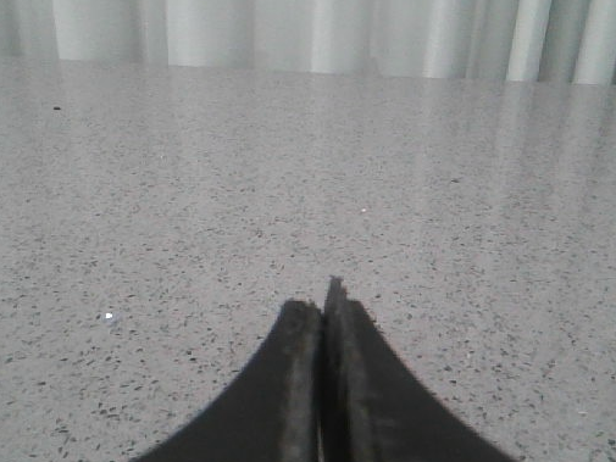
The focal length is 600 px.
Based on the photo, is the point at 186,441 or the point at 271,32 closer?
the point at 186,441

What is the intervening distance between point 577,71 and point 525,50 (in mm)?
77

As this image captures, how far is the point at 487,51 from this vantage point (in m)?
0.718

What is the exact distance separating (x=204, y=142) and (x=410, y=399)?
1.348 feet

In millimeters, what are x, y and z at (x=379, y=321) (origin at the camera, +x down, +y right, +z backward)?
(39, 31, -262)

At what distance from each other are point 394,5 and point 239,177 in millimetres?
405

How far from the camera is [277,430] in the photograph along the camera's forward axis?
7.2cm

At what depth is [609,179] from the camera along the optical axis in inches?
16.68

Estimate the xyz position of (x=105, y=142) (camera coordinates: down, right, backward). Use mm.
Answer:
(-68, -154, -460)

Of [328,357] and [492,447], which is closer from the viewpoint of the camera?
[492,447]

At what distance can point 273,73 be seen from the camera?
703mm

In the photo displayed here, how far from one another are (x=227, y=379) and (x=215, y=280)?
0.230ft

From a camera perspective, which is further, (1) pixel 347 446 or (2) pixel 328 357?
(2) pixel 328 357

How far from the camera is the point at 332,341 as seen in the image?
11.0 centimetres

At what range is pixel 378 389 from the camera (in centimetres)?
8.4

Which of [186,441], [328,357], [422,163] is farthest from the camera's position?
[422,163]

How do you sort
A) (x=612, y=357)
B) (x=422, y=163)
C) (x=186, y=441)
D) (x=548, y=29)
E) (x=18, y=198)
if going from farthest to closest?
1. (x=548, y=29)
2. (x=422, y=163)
3. (x=18, y=198)
4. (x=612, y=357)
5. (x=186, y=441)

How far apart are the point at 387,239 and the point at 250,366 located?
24.4 centimetres

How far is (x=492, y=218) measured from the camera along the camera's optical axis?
359 mm

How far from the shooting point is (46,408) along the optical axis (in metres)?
0.211

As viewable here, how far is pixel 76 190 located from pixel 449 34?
49.0 cm

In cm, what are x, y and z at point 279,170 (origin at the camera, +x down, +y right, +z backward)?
(-4.3, -2.0, -42.0)

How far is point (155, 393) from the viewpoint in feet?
0.719
